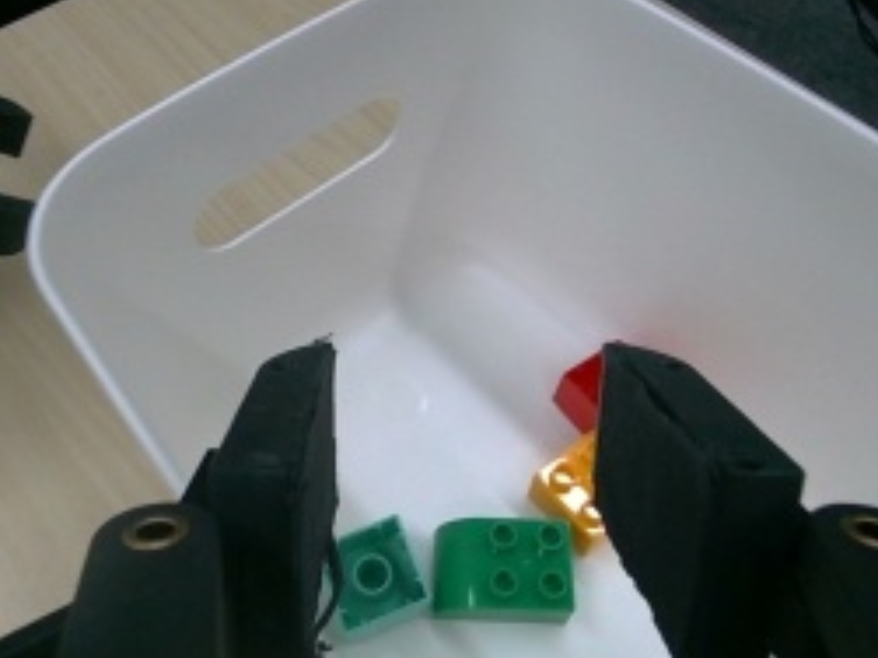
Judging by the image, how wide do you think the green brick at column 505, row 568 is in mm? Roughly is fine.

Best guess: 46 mm.

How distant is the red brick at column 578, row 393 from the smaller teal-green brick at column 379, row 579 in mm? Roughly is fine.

The distance is about 102 mm.

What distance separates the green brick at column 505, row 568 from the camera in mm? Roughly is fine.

256 mm.

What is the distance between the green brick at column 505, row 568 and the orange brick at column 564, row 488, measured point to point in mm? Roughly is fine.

approx 38 mm

